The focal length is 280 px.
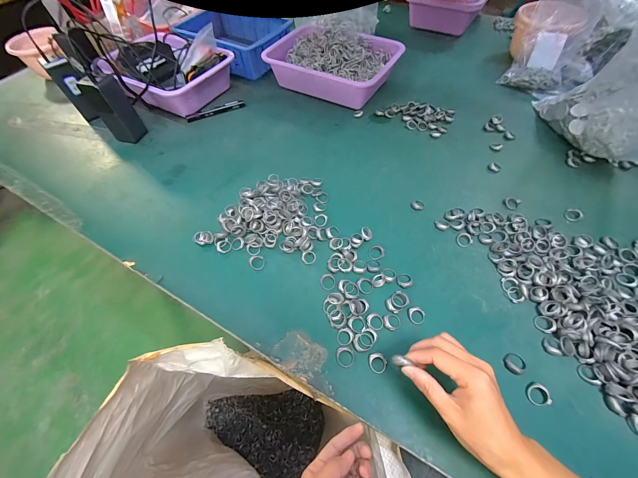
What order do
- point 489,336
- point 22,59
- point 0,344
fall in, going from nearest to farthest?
point 489,336 → point 22,59 → point 0,344

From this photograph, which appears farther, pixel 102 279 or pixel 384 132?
pixel 102 279

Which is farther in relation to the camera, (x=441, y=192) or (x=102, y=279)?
(x=102, y=279)

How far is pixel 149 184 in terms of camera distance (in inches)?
22.61

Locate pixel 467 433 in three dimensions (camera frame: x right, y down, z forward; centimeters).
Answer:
(12.9, 17.0, 24.1)

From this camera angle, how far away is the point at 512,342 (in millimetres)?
358

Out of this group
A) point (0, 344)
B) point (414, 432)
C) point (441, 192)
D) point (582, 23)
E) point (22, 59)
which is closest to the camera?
point (414, 432)

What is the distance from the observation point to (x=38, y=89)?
0.807 metres

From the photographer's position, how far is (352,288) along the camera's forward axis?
1.328ft

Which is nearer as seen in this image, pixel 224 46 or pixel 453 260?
pixel 453 260

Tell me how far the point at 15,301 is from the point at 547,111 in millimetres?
2079

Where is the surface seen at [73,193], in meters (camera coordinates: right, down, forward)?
(-0.506, -0.094, 0.571)

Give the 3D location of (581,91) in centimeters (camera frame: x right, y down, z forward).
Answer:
(52.2, -29.3, 55.0)

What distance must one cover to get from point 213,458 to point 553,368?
650 millimetres

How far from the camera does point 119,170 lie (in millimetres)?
610

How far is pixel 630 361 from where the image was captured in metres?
0.326

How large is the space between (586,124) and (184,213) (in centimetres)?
78.8

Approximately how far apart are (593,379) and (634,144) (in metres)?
0.426

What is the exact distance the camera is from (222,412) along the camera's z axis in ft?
2.973

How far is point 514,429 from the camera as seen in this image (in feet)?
0.780

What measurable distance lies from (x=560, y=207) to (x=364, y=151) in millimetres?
370

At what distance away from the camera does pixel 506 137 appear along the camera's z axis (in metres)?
0.597

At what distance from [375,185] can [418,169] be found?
100mm
